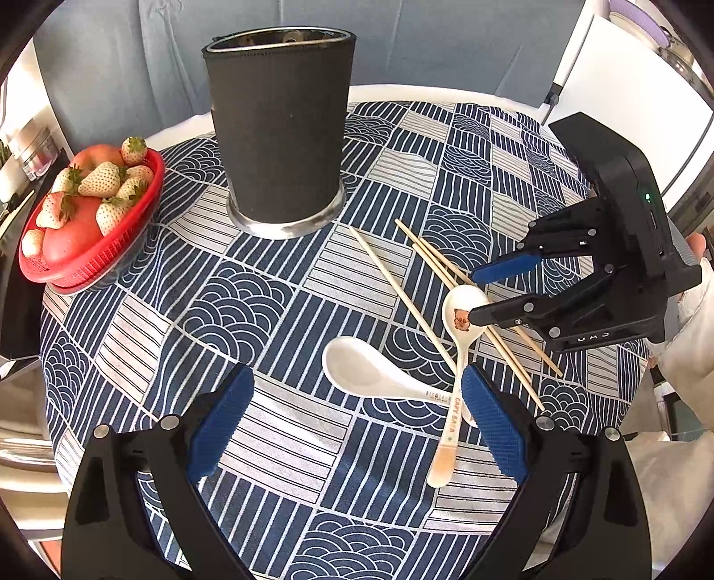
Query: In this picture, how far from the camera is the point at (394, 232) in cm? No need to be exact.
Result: 25
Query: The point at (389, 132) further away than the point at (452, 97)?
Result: no
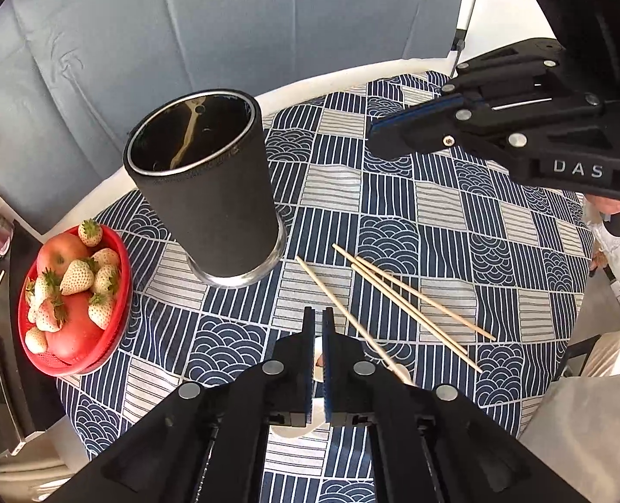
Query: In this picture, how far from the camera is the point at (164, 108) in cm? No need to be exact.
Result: 17
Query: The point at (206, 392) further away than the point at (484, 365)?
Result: no
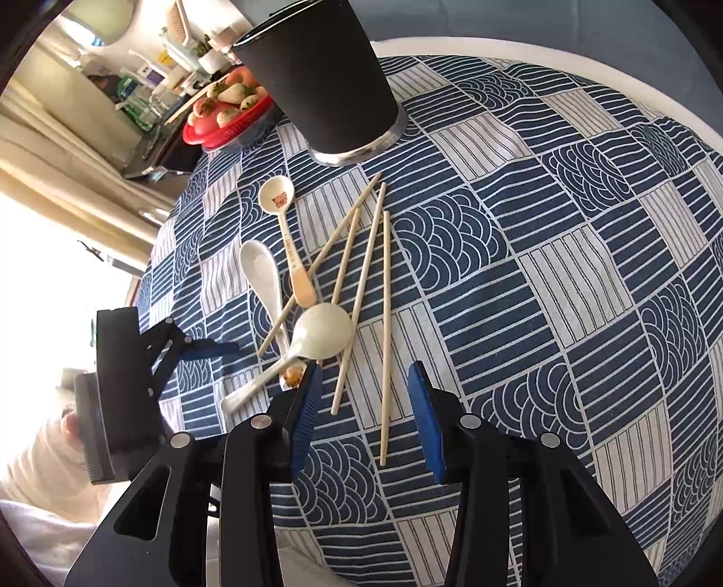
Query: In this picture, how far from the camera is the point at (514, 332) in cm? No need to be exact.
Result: 16
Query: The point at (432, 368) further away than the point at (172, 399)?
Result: no
